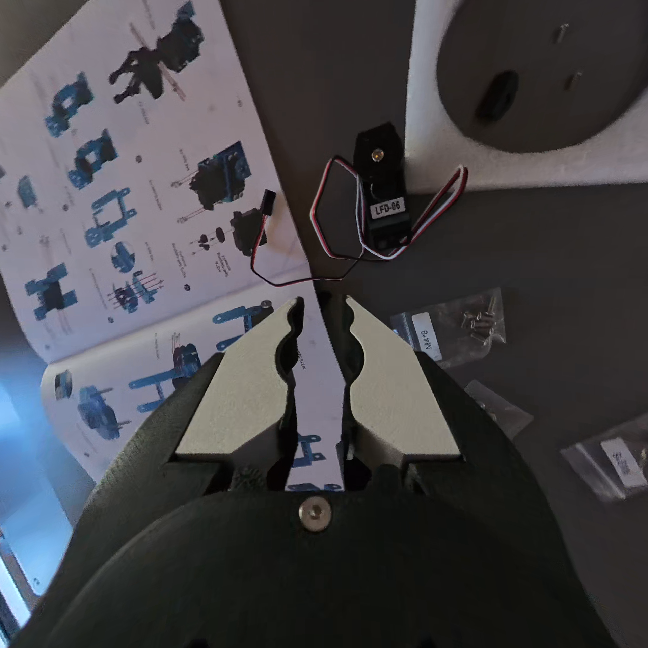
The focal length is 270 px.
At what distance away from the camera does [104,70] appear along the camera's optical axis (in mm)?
189

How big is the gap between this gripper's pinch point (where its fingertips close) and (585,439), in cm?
17.6

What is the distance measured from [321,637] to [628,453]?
0.695ft

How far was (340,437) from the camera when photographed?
0.651 feet

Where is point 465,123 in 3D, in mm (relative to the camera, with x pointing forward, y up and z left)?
(143, 105, -75)

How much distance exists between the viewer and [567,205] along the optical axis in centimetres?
13.9

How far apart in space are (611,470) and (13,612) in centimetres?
378.5

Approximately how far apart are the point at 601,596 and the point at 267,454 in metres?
0.265

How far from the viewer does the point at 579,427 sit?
160 millimetres

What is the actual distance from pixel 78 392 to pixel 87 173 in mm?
183

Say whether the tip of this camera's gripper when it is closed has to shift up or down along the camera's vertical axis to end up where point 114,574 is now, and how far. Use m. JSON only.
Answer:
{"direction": "down", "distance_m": 0.054}

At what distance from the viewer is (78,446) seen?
259 millimetres

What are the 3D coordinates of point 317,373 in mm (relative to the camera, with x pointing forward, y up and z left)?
(187, -34, 5)

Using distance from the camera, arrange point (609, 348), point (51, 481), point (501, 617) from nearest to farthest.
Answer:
point (501, 617)
point (609, 348)
point (51, 481)

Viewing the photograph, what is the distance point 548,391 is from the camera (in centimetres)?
16.0

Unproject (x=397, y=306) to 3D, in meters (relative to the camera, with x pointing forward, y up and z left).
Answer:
(0.172, 0.011, -0.046)

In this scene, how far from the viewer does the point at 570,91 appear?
13.0 centimetres

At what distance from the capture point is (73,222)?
8.74 inches

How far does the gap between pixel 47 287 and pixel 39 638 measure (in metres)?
0.299

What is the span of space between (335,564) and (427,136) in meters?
0.173

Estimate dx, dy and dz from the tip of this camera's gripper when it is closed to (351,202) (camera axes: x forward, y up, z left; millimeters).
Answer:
(13, 60, -17)

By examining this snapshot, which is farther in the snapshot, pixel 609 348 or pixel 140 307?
pixel 140 307

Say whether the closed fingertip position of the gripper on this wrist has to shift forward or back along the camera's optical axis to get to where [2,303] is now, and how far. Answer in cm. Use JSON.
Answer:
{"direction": "forward", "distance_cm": 11.3}

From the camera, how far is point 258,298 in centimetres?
18.9

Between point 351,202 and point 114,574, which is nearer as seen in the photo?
point 114,574

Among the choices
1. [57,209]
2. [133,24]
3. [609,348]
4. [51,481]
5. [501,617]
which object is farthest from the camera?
[51,481]

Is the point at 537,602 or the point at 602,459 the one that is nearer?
the point at 537,602
